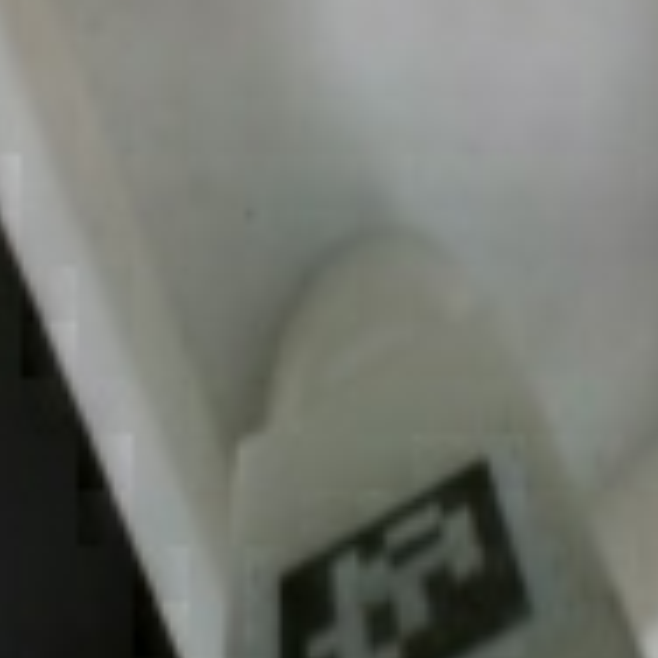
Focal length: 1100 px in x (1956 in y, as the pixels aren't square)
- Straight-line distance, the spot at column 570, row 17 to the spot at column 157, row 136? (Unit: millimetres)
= 54
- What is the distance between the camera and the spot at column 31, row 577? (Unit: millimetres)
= 155
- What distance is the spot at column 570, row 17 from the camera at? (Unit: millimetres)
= 143
